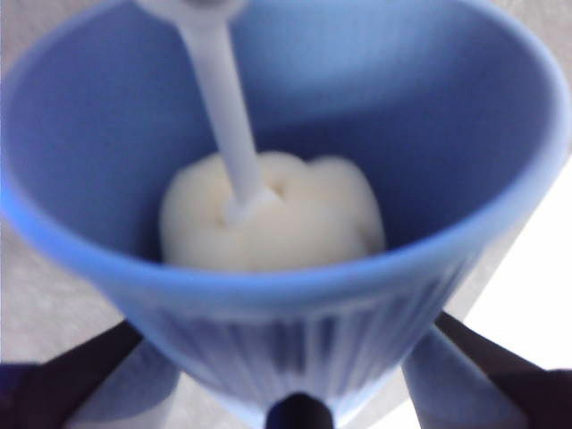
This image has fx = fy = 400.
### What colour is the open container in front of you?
Blue

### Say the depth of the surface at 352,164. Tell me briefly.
The depth is 12.1 cm.

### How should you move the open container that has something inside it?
Keep it upright and steady

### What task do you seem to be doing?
Gripping or moving a container with something inside

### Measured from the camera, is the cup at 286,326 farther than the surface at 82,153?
No

